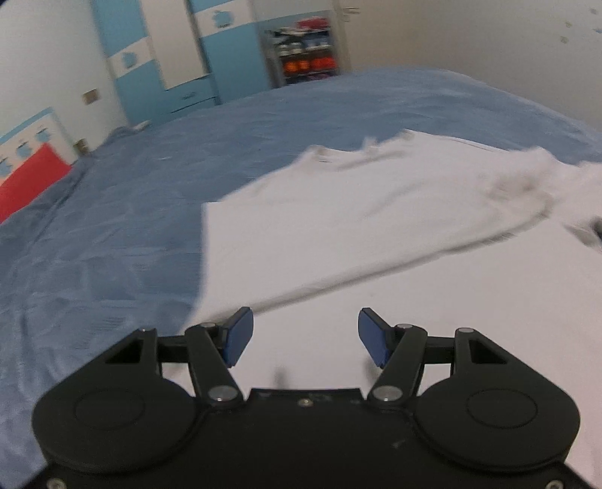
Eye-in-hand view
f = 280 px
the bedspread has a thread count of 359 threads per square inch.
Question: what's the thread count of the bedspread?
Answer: 359 threads per square inch

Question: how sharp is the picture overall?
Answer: it's a bit soft and grainy, with the background slightly blurry.

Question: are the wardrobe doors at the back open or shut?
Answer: shut

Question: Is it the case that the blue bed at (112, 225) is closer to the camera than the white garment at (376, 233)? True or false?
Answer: false

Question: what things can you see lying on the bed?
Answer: white garment, red pillow

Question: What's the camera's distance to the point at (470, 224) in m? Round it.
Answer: 0.24 m

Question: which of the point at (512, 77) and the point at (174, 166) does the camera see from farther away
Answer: the point at (512, 77)

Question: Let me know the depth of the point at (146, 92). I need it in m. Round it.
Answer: 1.65 m

